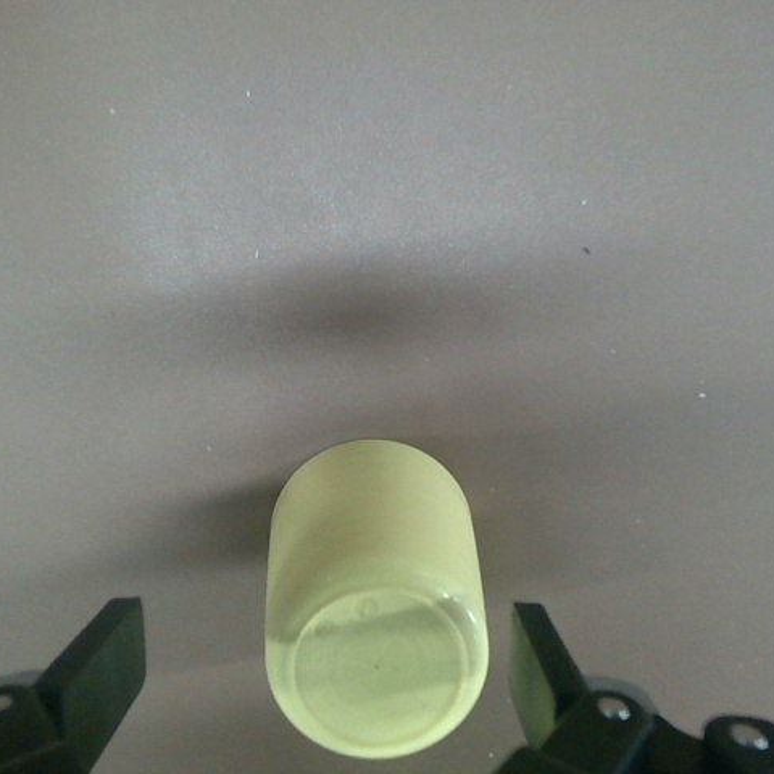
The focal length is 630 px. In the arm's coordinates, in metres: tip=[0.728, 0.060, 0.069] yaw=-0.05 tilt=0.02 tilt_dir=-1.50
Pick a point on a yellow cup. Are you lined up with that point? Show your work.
Yellow cup: pixel (376, 608)
Spot straight below the gripper: (333, 616)
Offset right in the picture: about 0.011 m
Offset up in the picture: about 0.010 m
Picture right, in the arm's axes = (cos(yaw), sin(yaw)) = (cos(-0.05), sin(-0.05)) = (0.999, -0.050)
Picture up, in the arm's axes = (-sin(yaw), cos(yaw)) = (0.050, 0.999)
Move = offset right * picture right + offset up * picture up = 0.011 * (0.999, -0.050) + 0.010 * (0.050, 0.999) = (0.011, 0.009) m
Goal = tip + move = (0.728, 0.060) + (0.011, 0.009) = (0.739, 0.069) m
Distance to move = sqrt(0.011^2 + 0.009^2) = 0.014 m
Lined up (within 0.02 m)? 0.014 < 0.02, so yes
